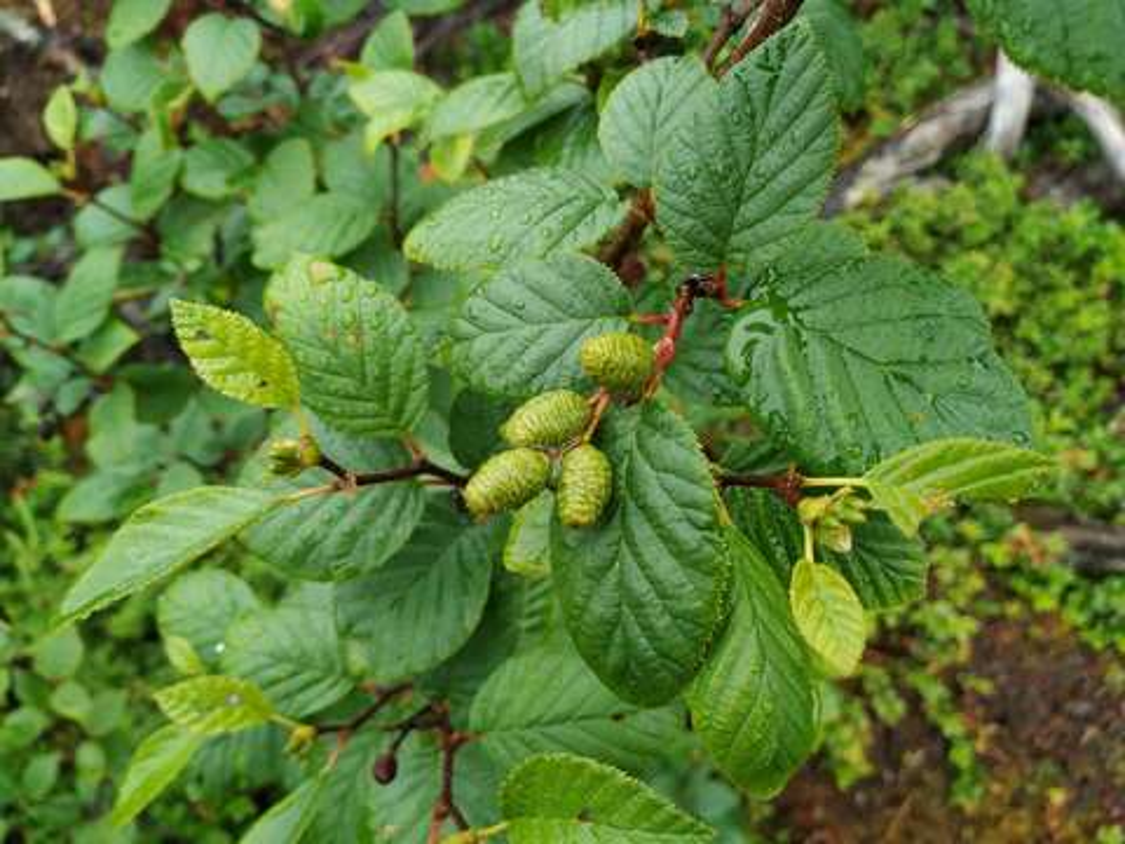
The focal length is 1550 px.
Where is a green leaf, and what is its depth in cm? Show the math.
Position in the image: (868, 359)
Edge pixels: (737, 322), (1025, 402)
Size in the image = √((1025 - 737)² + (402 - 322)²) = 299 px
Real size ≈ 4.6 cm
Depth = focal length × real size / size in the image = 1550 × 4.6 / 299 = 23.8 cm
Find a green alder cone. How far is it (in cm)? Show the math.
Position in the image: (547, 420)
Edge pixels: (500, 434), (589, 406)
Size in the image = √((589 - 500)² + (434 - 406)²) = 93 px
Real size ≈ 1.4 cm
Depth = focal length × real size / size in the image = 1550 × 1.4 / 93 = 23.3 cm
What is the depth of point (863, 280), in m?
0.241
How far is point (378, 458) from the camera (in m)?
0.295
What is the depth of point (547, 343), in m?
0.253
